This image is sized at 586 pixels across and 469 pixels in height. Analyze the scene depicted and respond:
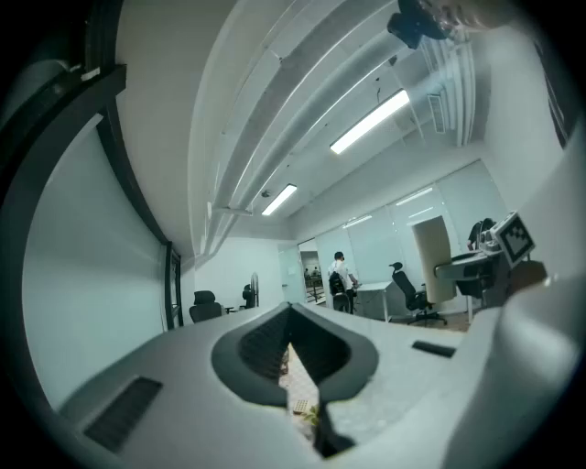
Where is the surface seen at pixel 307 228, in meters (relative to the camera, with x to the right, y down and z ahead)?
(0.461, -0.177, 4.184)

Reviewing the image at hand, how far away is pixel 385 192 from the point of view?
8.001 ft

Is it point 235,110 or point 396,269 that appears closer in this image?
point 235,110

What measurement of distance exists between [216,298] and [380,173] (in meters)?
4.522

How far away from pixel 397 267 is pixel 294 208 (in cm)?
308.1

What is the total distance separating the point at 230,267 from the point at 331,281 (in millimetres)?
2397

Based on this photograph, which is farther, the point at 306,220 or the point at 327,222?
the point at 306,220

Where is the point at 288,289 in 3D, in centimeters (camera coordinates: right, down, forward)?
(-9.5, 162.7, 394.1)

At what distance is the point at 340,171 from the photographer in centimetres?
278.8

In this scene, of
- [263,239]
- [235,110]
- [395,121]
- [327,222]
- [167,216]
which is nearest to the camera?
[167,216]

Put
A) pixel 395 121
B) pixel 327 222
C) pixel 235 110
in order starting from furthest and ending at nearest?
pixel 327 222 > pixel 395 121 > pixel 235 110

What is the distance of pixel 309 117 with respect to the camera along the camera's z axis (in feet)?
1.865

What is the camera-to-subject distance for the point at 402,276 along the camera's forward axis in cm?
200.5

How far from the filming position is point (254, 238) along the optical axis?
3817 mm

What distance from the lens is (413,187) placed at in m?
2.007

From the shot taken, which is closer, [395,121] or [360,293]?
[395,121]

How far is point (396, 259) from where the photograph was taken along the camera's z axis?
229.8 cm

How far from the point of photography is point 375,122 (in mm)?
1199

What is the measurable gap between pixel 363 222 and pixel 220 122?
3.093 metres

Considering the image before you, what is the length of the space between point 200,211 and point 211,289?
233.6 cm

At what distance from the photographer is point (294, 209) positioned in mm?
4179

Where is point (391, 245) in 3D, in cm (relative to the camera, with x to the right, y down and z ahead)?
(195.9, 21.1, 238.2)

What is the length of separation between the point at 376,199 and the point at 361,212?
0.439 meters
